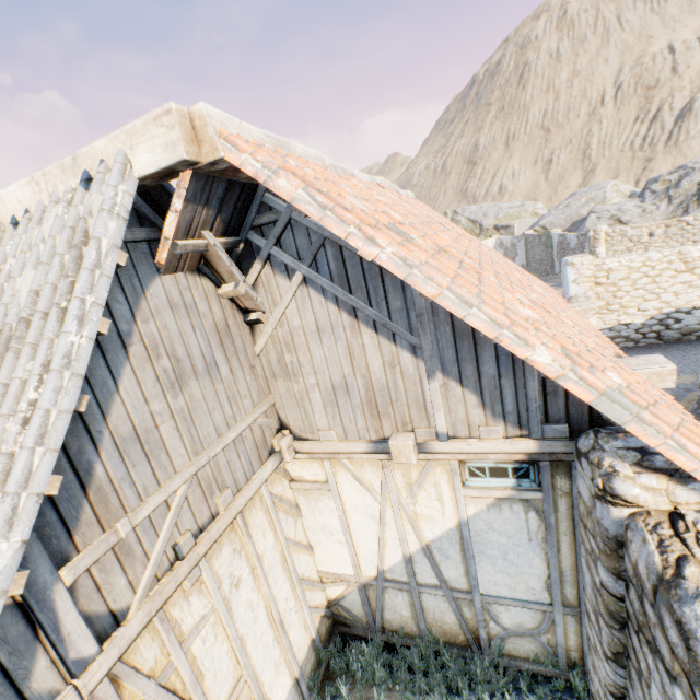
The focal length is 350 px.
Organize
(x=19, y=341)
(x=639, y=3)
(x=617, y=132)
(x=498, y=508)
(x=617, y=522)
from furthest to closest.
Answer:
(x=639, y=3) → (x=617, y=132) → (x=498, y=508) → (x=617, y=522) → (x=19, y=341)

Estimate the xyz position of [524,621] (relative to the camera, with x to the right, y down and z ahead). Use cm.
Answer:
(192, 300, 386)

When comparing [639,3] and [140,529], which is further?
[639,3]

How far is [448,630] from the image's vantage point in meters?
4.28

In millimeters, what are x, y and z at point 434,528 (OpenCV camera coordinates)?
(931, 1965, 3846)

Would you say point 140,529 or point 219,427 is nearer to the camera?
point 140,529

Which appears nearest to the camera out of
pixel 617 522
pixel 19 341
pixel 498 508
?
pixel 19 341

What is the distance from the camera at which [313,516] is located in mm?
4406

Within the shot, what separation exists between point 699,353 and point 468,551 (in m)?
11.0

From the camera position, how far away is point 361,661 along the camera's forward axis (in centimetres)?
432

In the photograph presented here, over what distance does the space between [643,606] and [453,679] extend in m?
3.04

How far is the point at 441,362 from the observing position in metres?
3.07

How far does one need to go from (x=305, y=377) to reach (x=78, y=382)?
2.04 meters

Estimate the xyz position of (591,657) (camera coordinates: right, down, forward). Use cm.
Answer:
(228, 291, 331)

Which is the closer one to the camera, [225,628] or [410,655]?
[225,628]

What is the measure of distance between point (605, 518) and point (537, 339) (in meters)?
1.42

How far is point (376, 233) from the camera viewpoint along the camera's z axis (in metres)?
2.14

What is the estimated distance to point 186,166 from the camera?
2279mm

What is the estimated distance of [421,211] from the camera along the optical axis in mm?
6152

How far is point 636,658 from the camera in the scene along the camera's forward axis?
2385 mm

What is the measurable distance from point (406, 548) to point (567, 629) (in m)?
1.81

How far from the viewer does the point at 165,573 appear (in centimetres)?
249

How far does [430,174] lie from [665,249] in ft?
256
